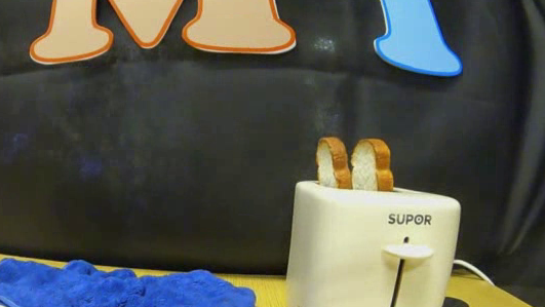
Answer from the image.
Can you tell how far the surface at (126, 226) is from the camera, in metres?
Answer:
About 0.437 metres.
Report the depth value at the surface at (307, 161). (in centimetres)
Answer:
About 46.3 centimetres.
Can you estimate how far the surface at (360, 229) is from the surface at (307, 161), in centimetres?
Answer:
About 23.5 centimetres.
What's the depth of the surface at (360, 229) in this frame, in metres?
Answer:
About 0.234 metres.
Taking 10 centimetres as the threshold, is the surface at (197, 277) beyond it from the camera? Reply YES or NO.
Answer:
YES.
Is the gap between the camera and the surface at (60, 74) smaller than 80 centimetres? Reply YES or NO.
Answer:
YES.
